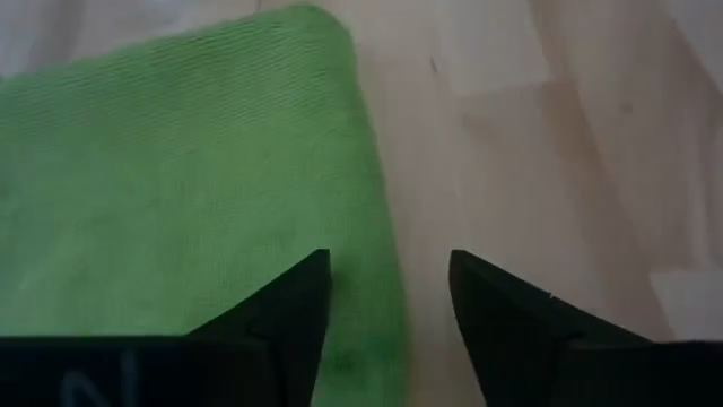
Distance of the spot at x=519, y=45 from the lens (cm)?
Answer:
15.6 cm
The spot at x=312, y=244 — depth (cm)?
Answer:
13.2 cm
Seen from the camera, which is farther off, the spot at x=197, y=133 or the spot at x=393, y=249?
Answer:
the spot at x=197, y=133
What's the z-distance of the spot at x=277, y=193 from the camera (cm)?
Answer:
14.3 cm
What depth does the camera see the spot at x=658, y=283 at (cm)?
Answer:
11.0 cm
